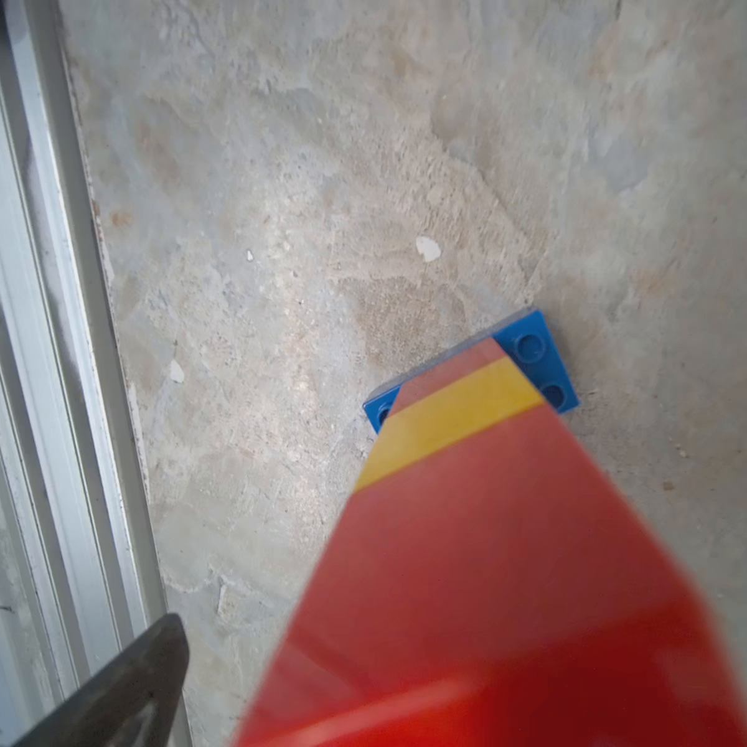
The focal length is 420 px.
State the distance between the gripper fingertips and the dark blue brick near (538, 359). Tell me briefly.

The distance separating the dark blue brick near (538, 359) from the fingertips is 0.085 m.

